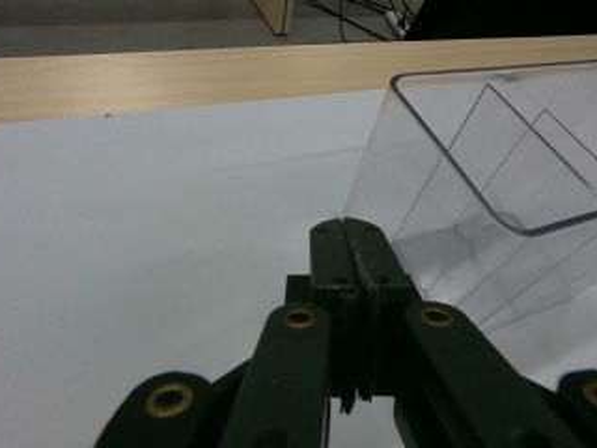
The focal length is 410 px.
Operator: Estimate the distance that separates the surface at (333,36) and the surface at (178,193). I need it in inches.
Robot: ~62.7 inches
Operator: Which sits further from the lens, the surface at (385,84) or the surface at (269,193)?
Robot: The surface at (385,84)
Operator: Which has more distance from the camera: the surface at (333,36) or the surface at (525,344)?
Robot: The surface at (333,36)
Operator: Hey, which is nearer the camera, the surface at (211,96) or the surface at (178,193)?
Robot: The surface at (178,193)
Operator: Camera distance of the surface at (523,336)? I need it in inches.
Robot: ~7.5 inches
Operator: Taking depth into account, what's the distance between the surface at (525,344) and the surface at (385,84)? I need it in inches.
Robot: ~9.5 inches
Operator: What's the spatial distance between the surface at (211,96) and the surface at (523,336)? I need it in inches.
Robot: ~9.9 inches
